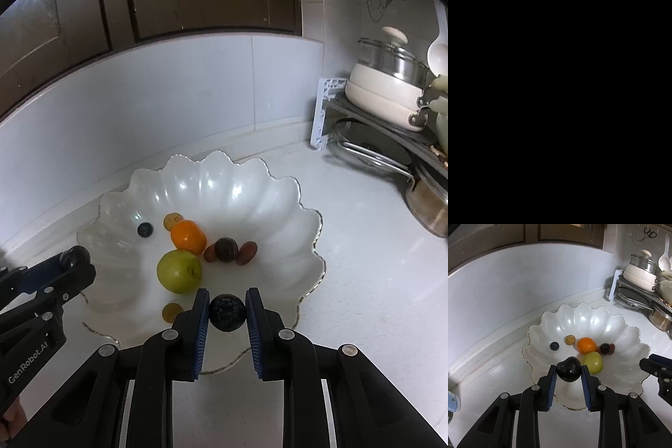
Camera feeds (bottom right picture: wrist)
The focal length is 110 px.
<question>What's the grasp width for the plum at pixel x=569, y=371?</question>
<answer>Just about 0.028m.</answer>
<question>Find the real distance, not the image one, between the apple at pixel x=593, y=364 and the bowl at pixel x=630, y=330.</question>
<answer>~0.157m</answer>
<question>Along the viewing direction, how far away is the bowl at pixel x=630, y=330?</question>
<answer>Looks like 0.259m.</answer>
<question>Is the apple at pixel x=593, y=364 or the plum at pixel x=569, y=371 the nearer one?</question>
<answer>The plum is closer to the camera.</answer>
